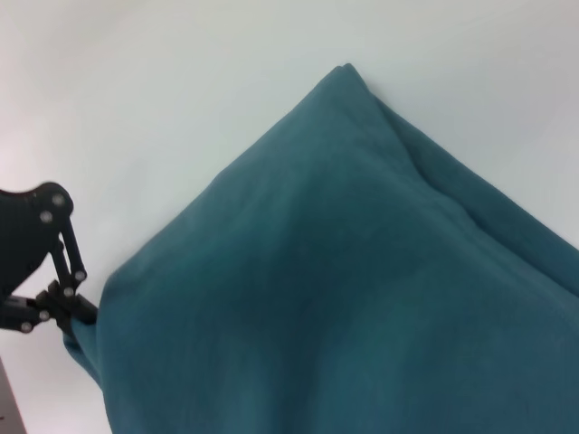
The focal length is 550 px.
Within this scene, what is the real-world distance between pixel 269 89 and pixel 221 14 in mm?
89

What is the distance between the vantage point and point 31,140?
45.0 cm

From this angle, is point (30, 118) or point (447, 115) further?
point (30, 118)

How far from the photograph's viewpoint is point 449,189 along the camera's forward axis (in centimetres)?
31.1

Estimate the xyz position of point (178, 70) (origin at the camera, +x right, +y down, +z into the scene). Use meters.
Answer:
(-0.091, -0.116, 0.434)

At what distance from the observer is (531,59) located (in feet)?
1.141

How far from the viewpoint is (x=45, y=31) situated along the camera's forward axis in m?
0.493

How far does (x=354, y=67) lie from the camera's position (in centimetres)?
36.2

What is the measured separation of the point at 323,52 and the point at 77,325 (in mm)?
247

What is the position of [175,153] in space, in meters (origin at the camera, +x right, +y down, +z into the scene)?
(-0.088, -0.048, 0.406)

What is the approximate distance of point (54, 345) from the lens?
376 millimetres

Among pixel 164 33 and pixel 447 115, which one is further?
pixel 164 33

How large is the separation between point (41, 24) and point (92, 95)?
0.110 m

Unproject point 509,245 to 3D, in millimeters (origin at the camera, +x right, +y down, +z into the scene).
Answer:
(114, 14, 293)

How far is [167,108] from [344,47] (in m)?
0.141

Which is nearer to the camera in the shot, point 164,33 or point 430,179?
point 430,179

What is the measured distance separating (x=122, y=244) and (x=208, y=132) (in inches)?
4.00

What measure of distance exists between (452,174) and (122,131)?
0.833ft

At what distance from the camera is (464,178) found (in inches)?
12.33

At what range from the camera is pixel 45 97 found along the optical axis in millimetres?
464

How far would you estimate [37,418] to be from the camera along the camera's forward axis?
0.360 metres
